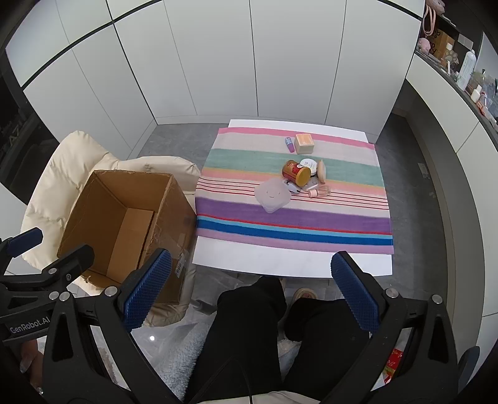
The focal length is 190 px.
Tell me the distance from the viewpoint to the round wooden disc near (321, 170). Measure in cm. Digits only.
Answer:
51
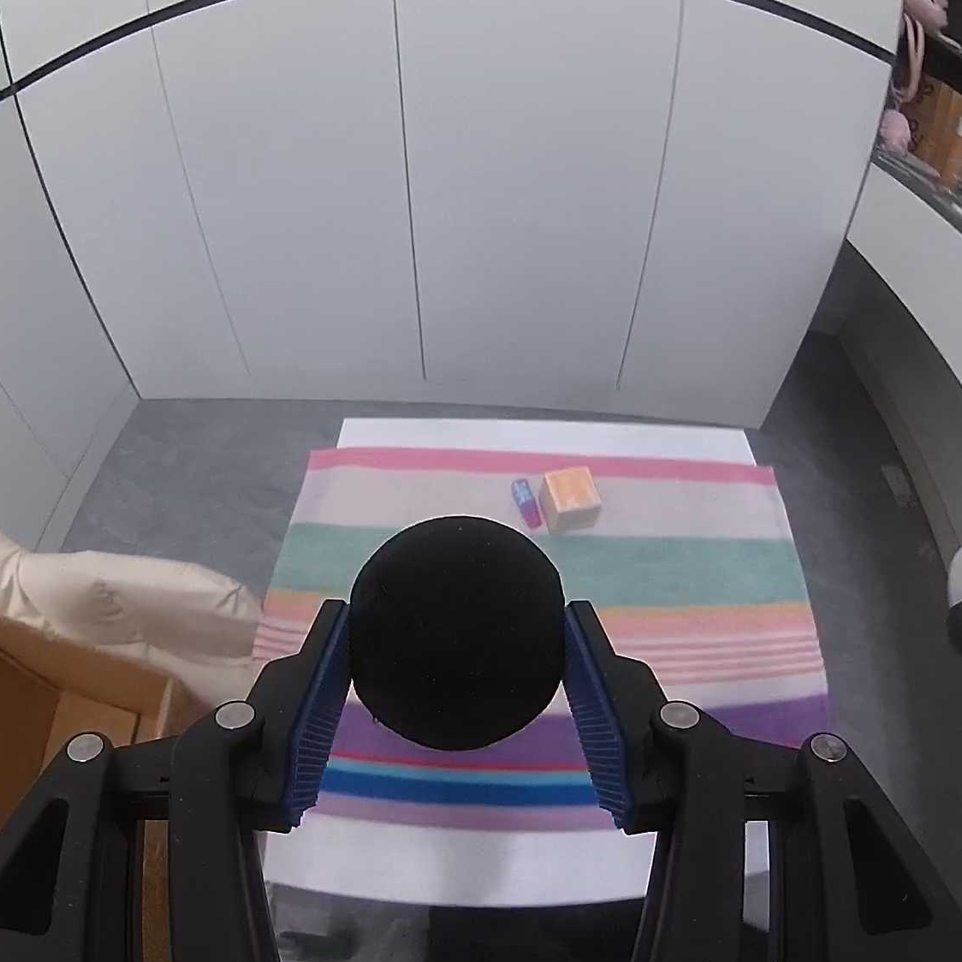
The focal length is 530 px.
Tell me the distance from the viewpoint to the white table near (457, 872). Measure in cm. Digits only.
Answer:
36
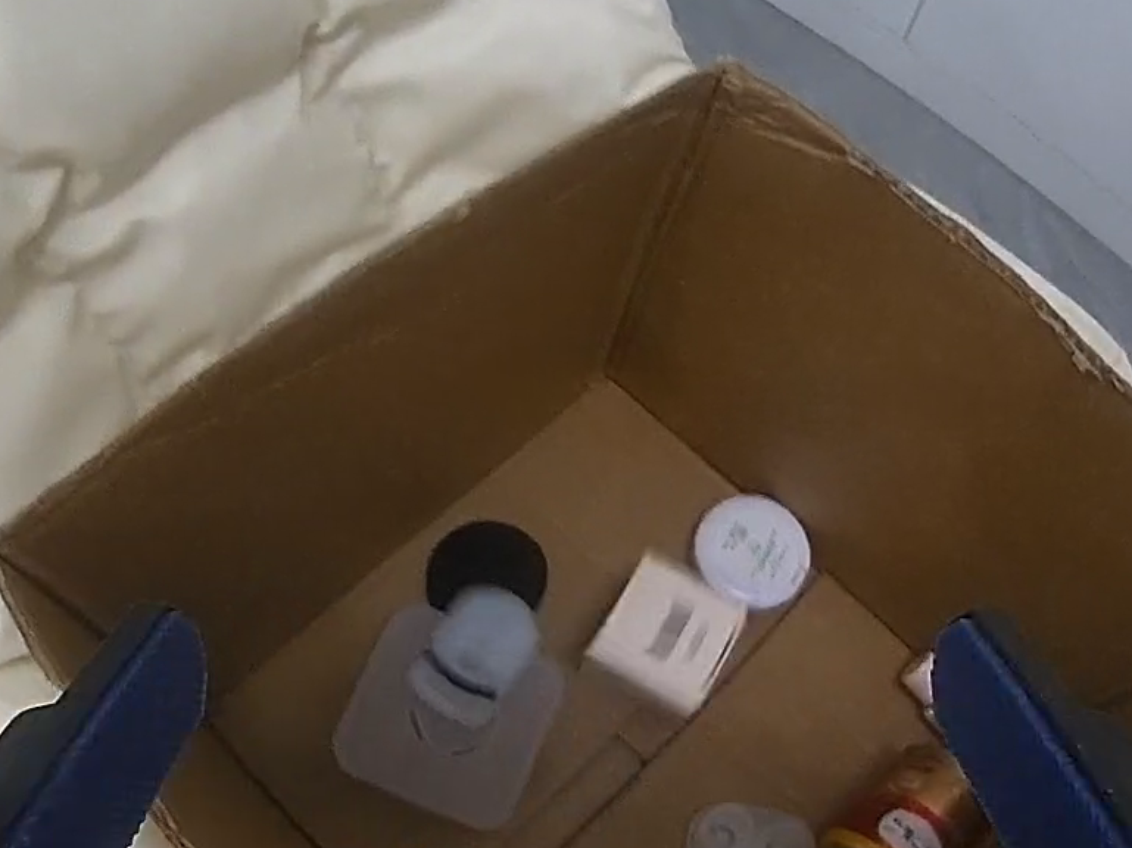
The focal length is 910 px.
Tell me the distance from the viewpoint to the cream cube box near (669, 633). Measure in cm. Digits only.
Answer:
36
